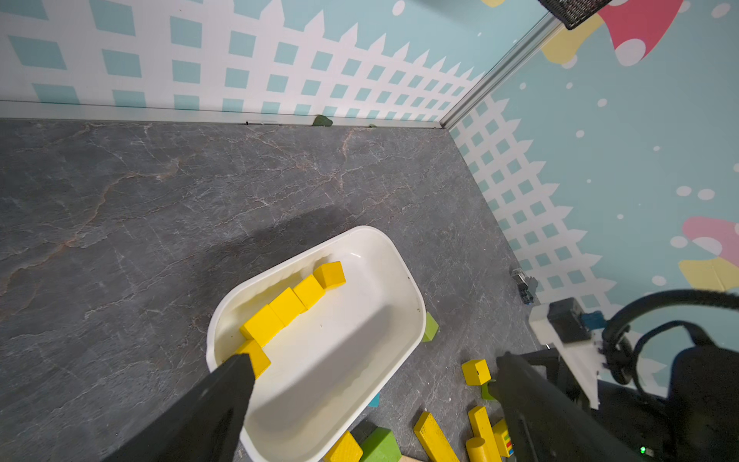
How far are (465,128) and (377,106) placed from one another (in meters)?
0.329

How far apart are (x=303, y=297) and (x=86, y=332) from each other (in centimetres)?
18.5

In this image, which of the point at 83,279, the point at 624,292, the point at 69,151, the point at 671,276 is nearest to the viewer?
the point at 83,279

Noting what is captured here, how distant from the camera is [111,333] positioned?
230mm

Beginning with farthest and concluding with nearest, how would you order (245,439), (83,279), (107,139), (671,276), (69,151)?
(671,276) > (107,139) > (69,151) > (83,279) > (245,439)

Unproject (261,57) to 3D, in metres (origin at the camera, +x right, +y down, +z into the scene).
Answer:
(-0.156, -0.217, 0.359)

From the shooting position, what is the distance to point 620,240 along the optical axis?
56.6 centimetres

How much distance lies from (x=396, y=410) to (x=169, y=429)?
35.1 cm

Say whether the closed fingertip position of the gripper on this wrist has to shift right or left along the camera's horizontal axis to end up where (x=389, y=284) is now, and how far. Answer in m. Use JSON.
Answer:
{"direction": "right", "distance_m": 0.025}

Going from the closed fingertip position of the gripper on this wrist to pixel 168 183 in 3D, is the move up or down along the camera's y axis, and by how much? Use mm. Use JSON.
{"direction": "up", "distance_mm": 96}

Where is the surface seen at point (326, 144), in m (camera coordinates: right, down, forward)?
(-0.084, -0.134, 0.464)

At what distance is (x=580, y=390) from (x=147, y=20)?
1.893ft

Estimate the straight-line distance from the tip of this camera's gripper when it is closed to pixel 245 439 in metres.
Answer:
0.185

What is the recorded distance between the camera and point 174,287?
267mm

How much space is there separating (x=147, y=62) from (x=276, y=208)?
0.690 ft

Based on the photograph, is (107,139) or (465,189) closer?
(107,139)

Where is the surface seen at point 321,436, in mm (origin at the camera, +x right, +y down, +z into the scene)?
(-49, 190, 245)

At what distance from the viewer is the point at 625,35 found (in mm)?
499

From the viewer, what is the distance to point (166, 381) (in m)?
0.238

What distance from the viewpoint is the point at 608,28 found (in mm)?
514

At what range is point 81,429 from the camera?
7.95 inches

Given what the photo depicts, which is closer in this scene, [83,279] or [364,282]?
[83,279]

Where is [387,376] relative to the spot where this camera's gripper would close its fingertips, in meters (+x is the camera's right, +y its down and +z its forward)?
(0.016, 0.108, 0.191)

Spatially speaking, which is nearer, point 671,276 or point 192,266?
point 192,266

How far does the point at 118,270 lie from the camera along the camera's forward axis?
249mm

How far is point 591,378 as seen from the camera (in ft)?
0.856

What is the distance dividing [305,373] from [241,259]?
14.8 centimetres
